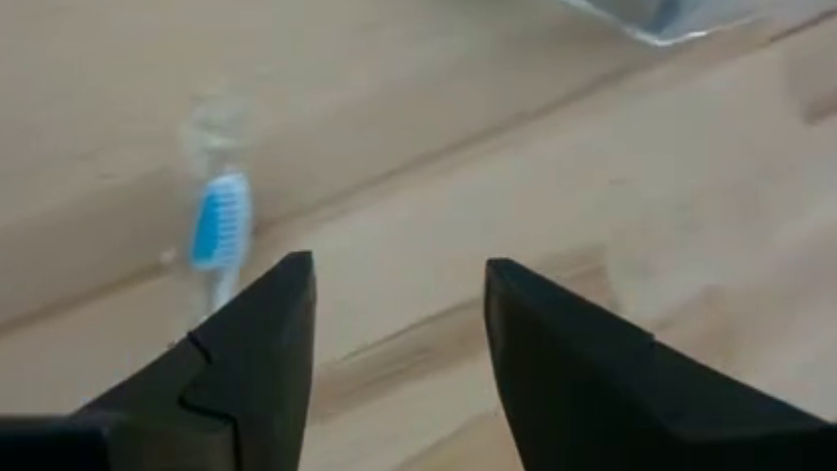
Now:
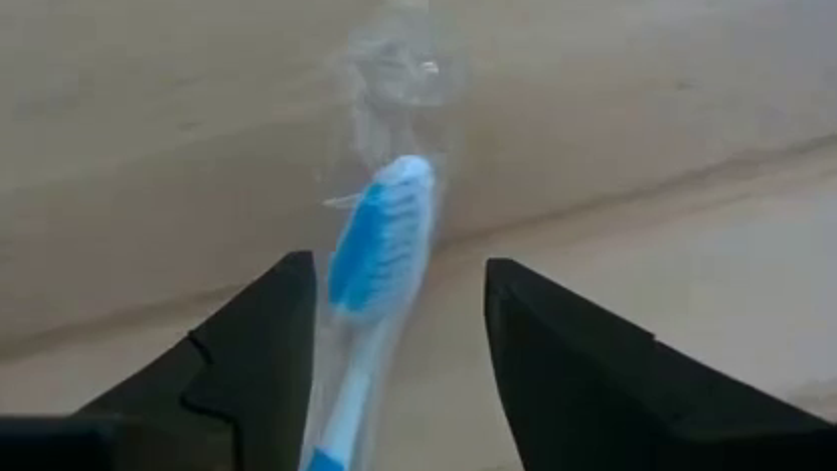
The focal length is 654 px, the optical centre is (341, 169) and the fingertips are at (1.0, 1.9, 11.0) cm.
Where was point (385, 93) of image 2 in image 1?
[211, 141]
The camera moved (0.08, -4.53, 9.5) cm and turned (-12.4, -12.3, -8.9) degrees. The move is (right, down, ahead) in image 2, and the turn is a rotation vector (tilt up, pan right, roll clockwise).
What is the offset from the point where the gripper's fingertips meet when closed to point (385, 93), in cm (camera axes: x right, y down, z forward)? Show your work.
In image 1: (211, 141)
Lens distortion: small
Without the rotation = (211, 141) rotated by (12.4, 12.3, 8.9) degrees = (368, -12)
Disparity in y = -12 − 93 = -105 px
Pixels from centre = -12 − 169 = -181 px
Depth = (focal length × move down − pixels from centre × move ahead) ÷ disparity = (654 × (-4.53) − (-181) × 9.5) ÷ (-105) = (-2962.62 − (-1719.5)) ÷ (-105) = -1243.12 ÷ (-105) = 11.8 cm
Right of the camera = (x − centre x) × depth ÷ focal length = (385 − 341) × 11.8 ÷ 654 = 0.8 cm
Down from the camera = (y − centre y) × depth ÷ focal length = (93 − 169) × 11.8 ÷ 654 = -1.4 cm
From the fingertips = (right, down, depth) − fingertips = (0.8, -1.4, 11.8) − (1.0, 1.9, 11.0) = (-0.2, -3.3, 0.8) cm
Between the fingers? no
